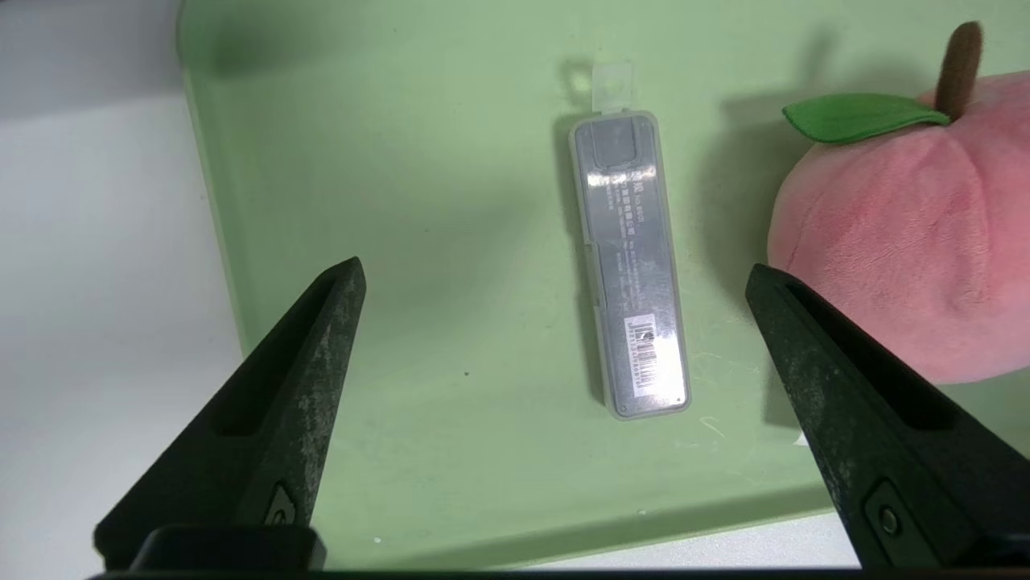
which one closer to camera, the peach or the case?
=> peach
Estimate how far the peach located at (901, 242) lies from the case located at (631, 267) in the physical scene. (Unit: centimeters) Leave out the unit.
=> 9.0
2 centimeters wide hole, the case pass or not
(Y/N)
=> N
From the image, estimate how long the case really is. (Unit: centimeters) Leave out the unit.
=> 12.5
